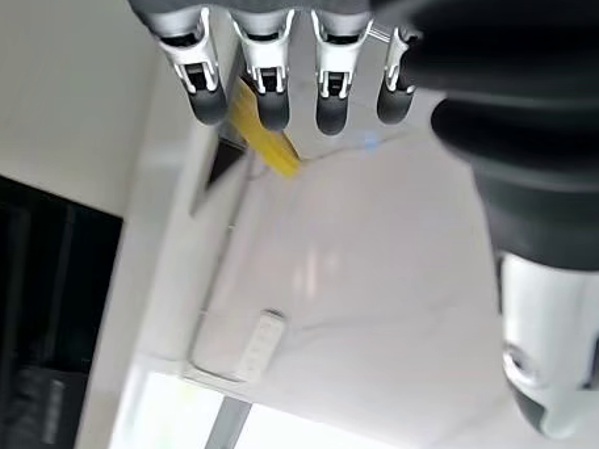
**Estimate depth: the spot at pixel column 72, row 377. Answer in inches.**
18.1 in

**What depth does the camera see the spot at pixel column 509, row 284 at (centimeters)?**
7.7 cm

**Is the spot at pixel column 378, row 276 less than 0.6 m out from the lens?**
No

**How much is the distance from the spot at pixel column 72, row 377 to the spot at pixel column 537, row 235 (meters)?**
0.508 m

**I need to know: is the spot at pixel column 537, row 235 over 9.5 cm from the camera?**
No

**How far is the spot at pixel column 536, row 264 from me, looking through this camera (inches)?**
2.7 in

